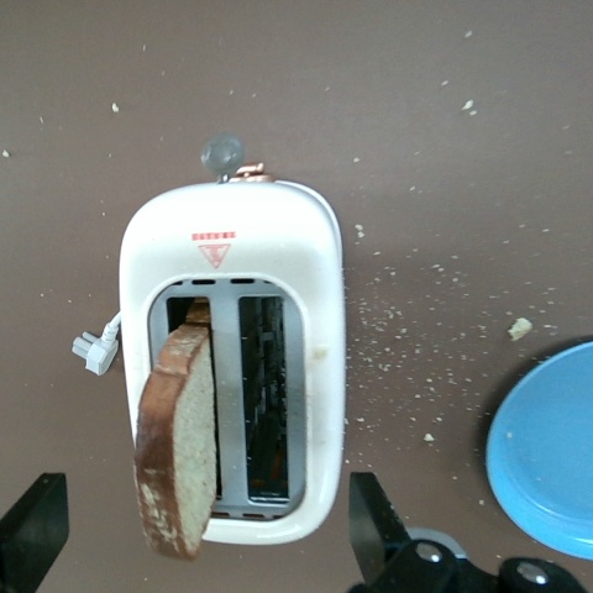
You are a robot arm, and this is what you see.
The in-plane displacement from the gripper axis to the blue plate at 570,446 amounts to 29 cm right and 8 cm down.
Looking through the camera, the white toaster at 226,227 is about 25 cm away.
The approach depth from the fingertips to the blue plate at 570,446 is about 24 cm.
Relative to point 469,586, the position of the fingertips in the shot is higher.
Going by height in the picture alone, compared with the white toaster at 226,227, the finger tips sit lower.
